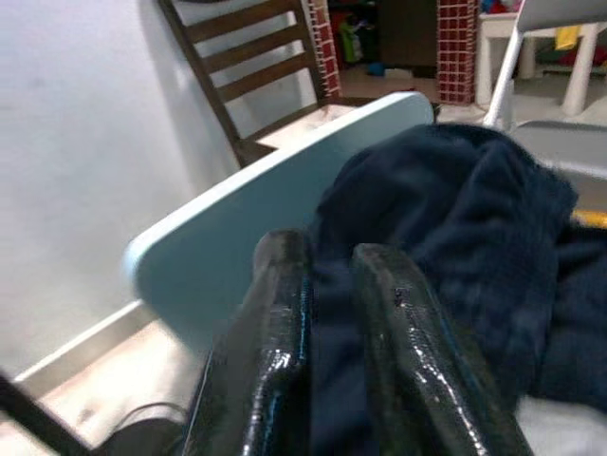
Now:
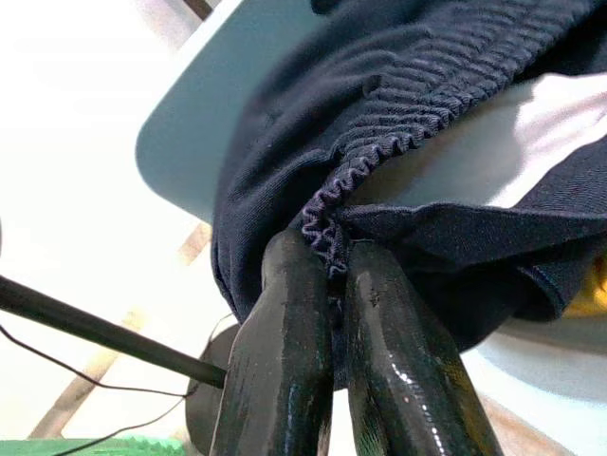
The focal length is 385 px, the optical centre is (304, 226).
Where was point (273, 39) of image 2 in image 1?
[288, 205]
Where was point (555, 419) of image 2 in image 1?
out of view
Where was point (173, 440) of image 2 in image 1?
out of view
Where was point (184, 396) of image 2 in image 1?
out of view
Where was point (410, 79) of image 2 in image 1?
hidden
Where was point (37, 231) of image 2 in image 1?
out of view
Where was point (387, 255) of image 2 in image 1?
on the gripper
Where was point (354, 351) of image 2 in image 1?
on the gripper
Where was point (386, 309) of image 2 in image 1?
on the gripper
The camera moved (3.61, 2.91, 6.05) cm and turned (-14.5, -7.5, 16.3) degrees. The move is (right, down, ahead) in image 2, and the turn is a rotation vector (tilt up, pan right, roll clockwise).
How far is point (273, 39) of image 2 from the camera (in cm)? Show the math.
In image 1: (288, 205)
Lens distortion: small
Corrected for the turn = (288, 205) rotated by (14.5, 7.5, -16.3) degrees = (319, 103)
Parallax in y = 103 - 39 = 64 px
Pixels from centre = 103 - 226 = -123 px
Depth = (focal length * move down - pixels from centre * move ahead) / parallax = (385 * 2.91 - (-123) * 6.05) / 64 = (1120.35 - (-744.15)) / 64 = 1864.5 / 64 = 29.1 cm
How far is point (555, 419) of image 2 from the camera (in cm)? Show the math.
In image 1: out of view, so can't triangulate
Estimated depth ≈ 33.3 cm
